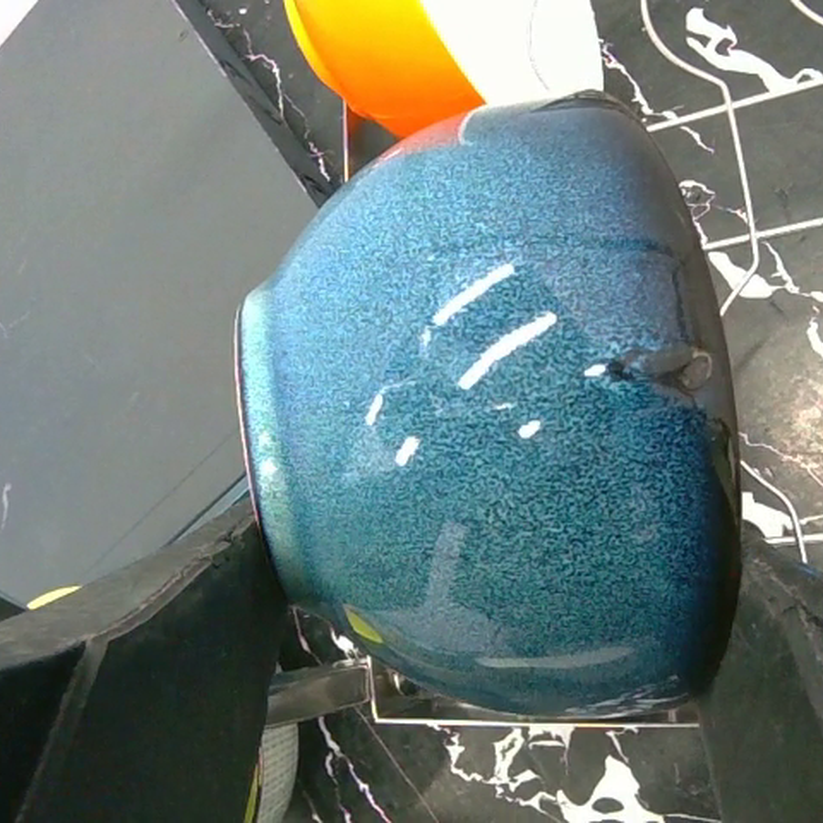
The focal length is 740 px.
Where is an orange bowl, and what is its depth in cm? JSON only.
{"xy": [384, 52], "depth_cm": 17.6}
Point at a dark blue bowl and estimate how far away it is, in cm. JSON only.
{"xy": [486, 414], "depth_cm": 9.4}
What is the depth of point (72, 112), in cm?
33.7
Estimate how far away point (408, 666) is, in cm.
11.0
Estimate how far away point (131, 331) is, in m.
0.297
